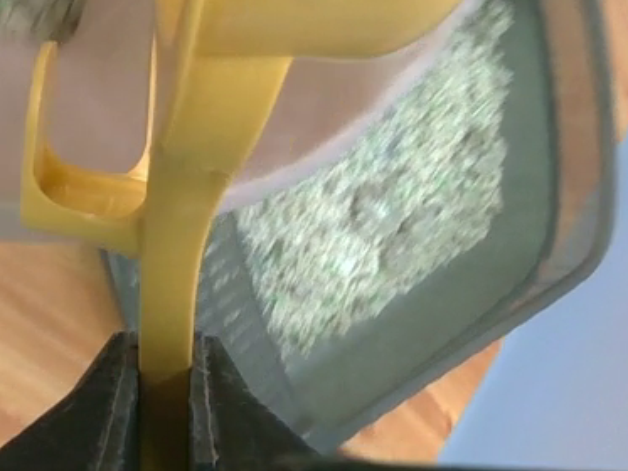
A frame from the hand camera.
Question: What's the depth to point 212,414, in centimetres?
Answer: Roughly 9.8cm.

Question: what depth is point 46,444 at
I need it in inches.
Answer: Somewhere near 3.3in.

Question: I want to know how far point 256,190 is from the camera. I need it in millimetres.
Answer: The camera is 150mm from point 256,190.

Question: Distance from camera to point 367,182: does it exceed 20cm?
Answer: Yes

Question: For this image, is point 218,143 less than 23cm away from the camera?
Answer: Yes

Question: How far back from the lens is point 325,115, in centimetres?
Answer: Approximately 16.2cm.

